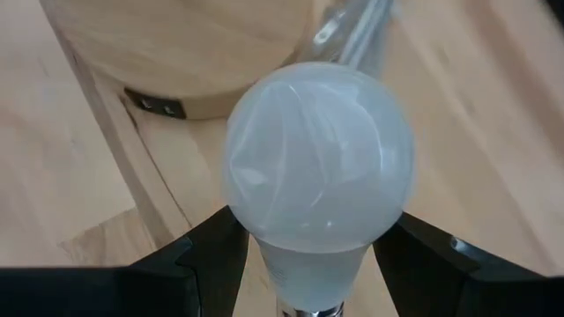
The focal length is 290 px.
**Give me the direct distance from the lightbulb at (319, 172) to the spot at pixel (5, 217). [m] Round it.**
My estimate is 0.18m.

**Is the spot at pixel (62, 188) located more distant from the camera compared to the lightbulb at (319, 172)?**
yes

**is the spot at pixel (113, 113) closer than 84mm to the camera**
no

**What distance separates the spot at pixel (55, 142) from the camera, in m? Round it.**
I'd say 0.16m.

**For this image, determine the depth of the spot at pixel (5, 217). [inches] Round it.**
Somewhere near 6in.

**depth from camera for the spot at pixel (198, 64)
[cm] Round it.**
Estimated at 15cm.

